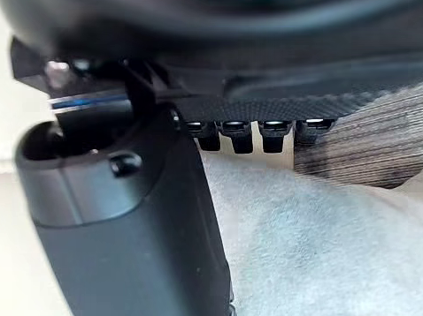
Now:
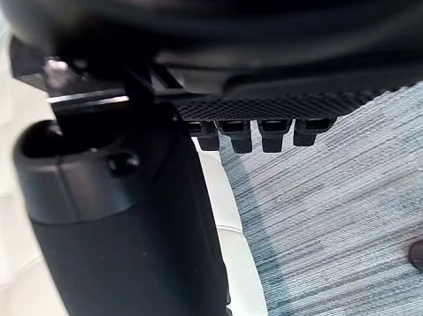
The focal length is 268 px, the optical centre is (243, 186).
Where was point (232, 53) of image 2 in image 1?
on the gripper
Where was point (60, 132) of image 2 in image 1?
on the gripper
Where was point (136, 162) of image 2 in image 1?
on the gripper
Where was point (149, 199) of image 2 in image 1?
on the gripper
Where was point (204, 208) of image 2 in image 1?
on the gripper
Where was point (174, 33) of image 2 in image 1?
on the gripper
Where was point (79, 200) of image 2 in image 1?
on the gripper
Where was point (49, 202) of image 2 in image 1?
on the gripper
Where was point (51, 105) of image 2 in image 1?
on the gripper
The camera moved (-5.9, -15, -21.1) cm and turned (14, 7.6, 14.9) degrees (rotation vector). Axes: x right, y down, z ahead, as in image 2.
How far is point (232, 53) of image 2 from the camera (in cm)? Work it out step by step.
Match in image 1: it moves with the camera, so can't triangulate
Depth by eye: about 4.7 cm
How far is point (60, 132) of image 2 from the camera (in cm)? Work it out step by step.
Match in image 1: it moves with the camera, so can't triangulate
Depth by eye: about 4.9 cm
